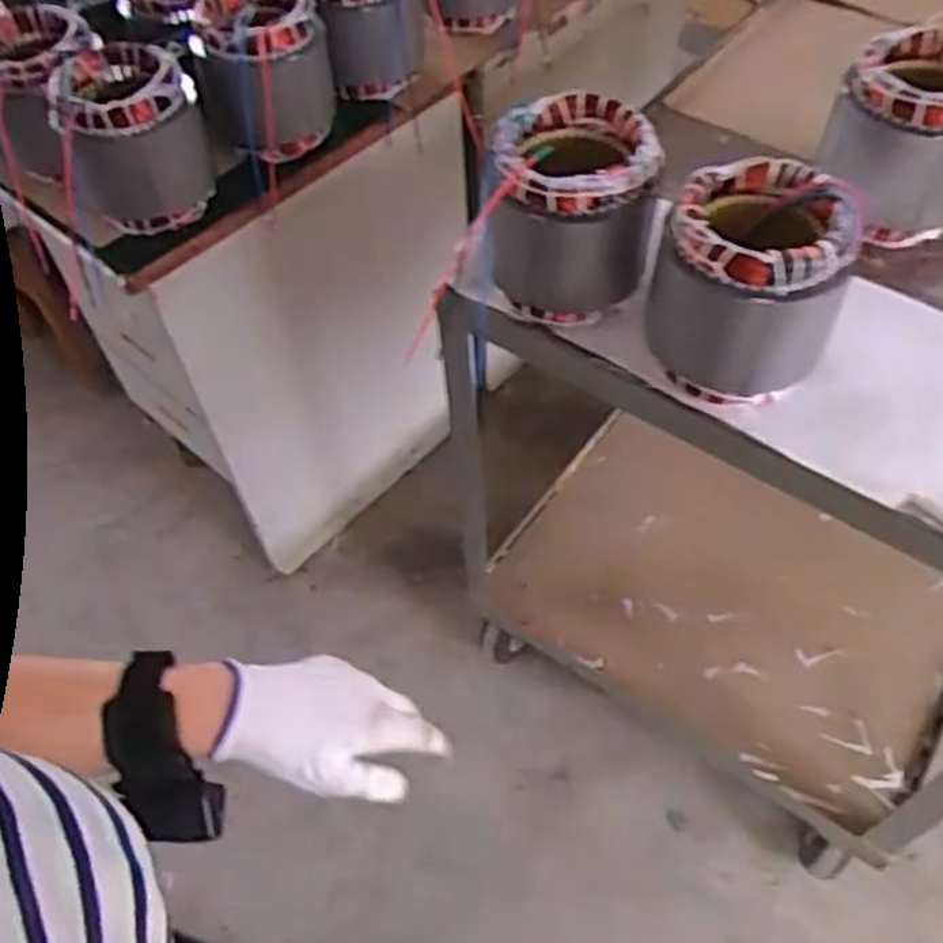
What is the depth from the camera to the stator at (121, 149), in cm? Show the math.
Edges: (102, 43), (173, 229)
Actual size across the line of sight ≈ 22.7 cm
Size in the image = √((173 − 102)² + (229 − 43)²) = 199 px
Focal length ≈ 870 px
Depth = focal length × actual size / size in the image = 870 × 22.7 / 199 = 99.2 cm
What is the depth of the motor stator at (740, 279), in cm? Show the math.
Edges: (752, 158), (752, 402)
Actual size across the line of sight ≈ 20.7 cm
Size in the image = 402 − 158 = 244 px
Depth = focal length × actual size / size in the image = 870 × 20.7 / 244 = 73.8 cm
